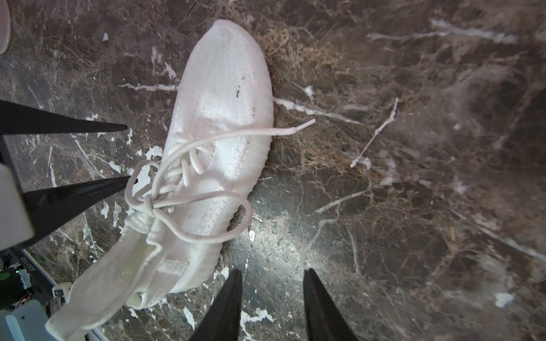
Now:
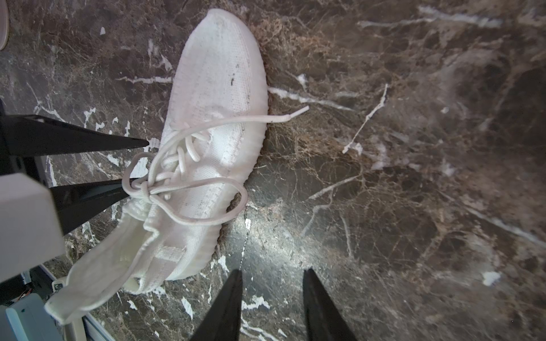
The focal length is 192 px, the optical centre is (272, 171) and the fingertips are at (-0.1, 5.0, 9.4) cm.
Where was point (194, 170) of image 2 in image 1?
[198, 183]
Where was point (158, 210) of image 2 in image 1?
[161, 224]
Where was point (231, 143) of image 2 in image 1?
[236, 156]
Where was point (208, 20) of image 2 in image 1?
[213, 31]
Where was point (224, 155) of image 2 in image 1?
[228, 167]
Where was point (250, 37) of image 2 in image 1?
[256, 48]
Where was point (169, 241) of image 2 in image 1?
[171, 255]
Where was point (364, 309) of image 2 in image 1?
[371, 326]
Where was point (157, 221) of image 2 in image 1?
[160, 235]
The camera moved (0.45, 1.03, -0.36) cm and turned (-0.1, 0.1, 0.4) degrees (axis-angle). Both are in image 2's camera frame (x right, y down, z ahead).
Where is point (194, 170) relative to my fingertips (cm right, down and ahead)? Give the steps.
Match in image 1: (198, 183)
Lens distortion: small
Corrected for the turn = (198, 183) rotated by (0.1, -0.1, -0.4) degrees = (198, 183)
Parallax in y = 183 - 170 = 13 px
Pixels from centre = 183 - 171 = 12 px
Depth = (focal length * move down - pixels from centre * move ahead) / parallax = (192 * 1.03 - 12 * (-0.36)) / 13 = (197.76 - (-4.32)) / 13 = 202.08 / 13 = 15.5 cm
Right of the camera = (x - centre x) * depth / focal length = (194 - 272) * 15.5 / 192 = -6.3 cm
Down from the camera = (y - centre y) * depth / focal length = (170 - 171) * 15.5 / 192 = -0.1 cm
From the fingertips = (right, down, depth) - fingertips = (-6.3, -0.1, 15.5) - (-0.1, 5.0, 9.4) = (-6.2, -5.1, 6.1) cm
Would the fingertips close on that exact spot? no
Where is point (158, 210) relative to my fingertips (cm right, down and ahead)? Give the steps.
Match in image 1: (161, 224)
Lens distortion: small
Corrected for the turn = (161, 224) rotated by (0.1, -0.1, -0.4) degrees = (161, 224)
Parallax in y = 224 - 210 = 14 px
Pixels from centre = 224 - 171 = 53 px
Depth = (focal length * move down - pixels from centre * move ahead) / parallax = (192 * 1.03 - 53 * (-0.36)) / 14 = (197.76 - (-19.08)) / 14 = 216.84 / 14 = 15.5 cm
Right of the camera: about -9.3 cm
Down from the camera: about 2.9 cm
From the fingertips = (right, down, depth) - fingertips = (-9.3, 2.9, 15.5) - (-0.1, 5.0, 9.4) = (-9.2, -2.1, 6.1) cm
Would the fingertips close on that exact spot? no
